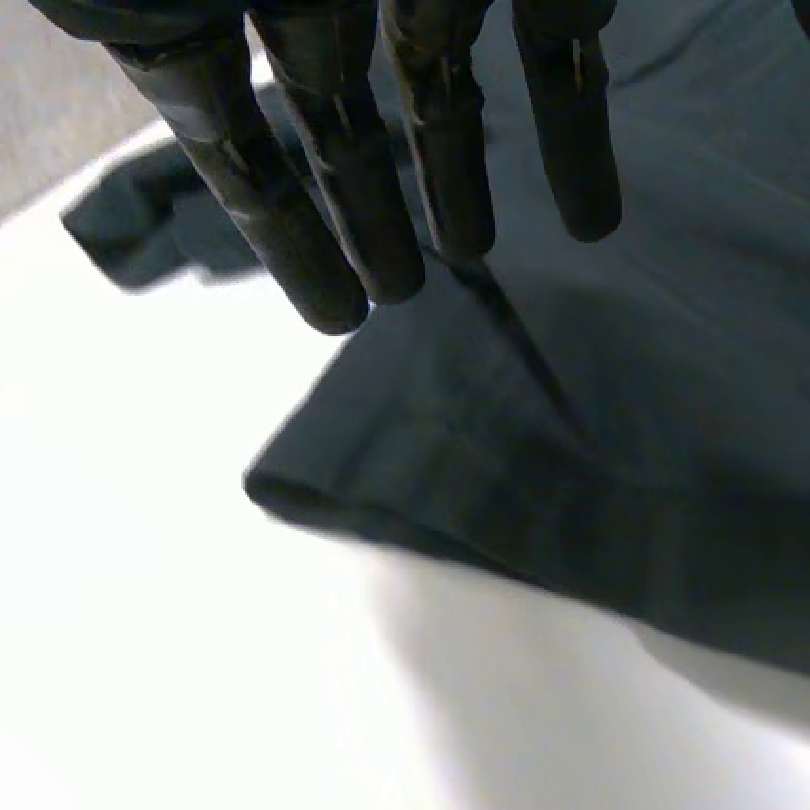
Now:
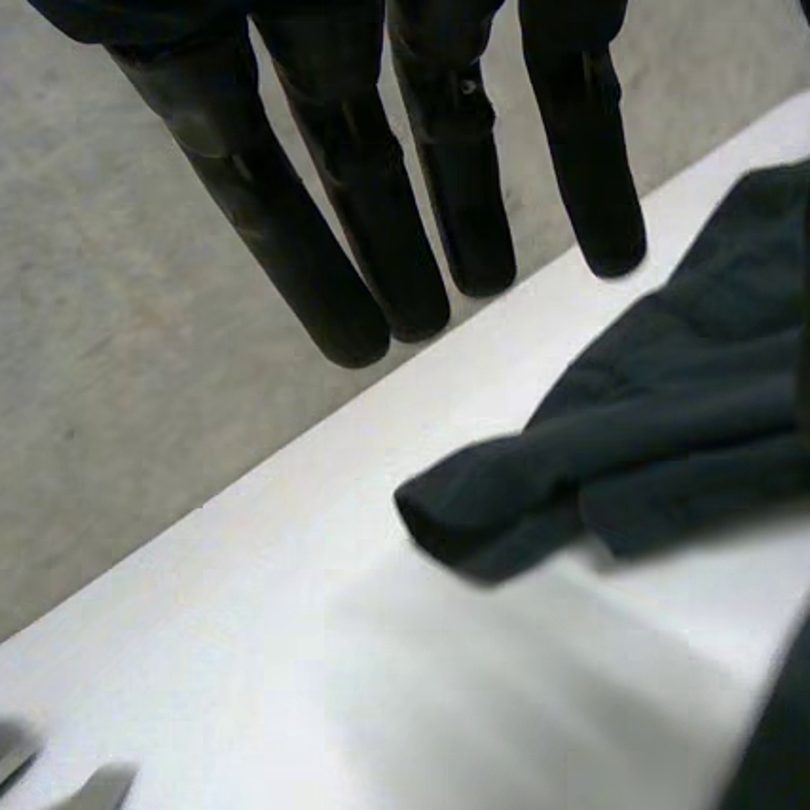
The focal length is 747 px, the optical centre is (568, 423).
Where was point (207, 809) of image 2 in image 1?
[60, 398]
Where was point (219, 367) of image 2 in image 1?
[35, 55]
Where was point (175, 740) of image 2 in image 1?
[30, 363]
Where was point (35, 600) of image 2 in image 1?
out of view
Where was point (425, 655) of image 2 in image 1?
[232, 290]
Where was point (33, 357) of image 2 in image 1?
out of view
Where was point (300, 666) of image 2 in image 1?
[132, 307]
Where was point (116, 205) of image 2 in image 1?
out of view
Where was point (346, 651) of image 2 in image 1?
[170, 294]
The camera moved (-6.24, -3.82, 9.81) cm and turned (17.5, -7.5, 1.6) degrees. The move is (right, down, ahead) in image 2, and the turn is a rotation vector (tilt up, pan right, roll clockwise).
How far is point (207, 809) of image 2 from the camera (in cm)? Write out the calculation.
Same point in image 1: (60, 398)
Lens distortion: small
Corrected for the turn = (60, 398) rotated by (-17.5, 7.5, -1.6) degrees = (179, 637)
Disparity in y = 637 - 809 = -172 px
Pixels from centre = 637 - 423 = 214 px
Depth = (focal length · move down - pixels from centre · move ahead) / disparity = (747 · (-3.82) - 214 · 9.81) / (-172) = (-2853.54 - 2099.34) / (-172) = -4952.88 / (-172) = 28.8 cm
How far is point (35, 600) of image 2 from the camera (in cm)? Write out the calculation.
Same point in image 1: out of view, so can't triangulate
Depth by eye ≈ 55.3 cm
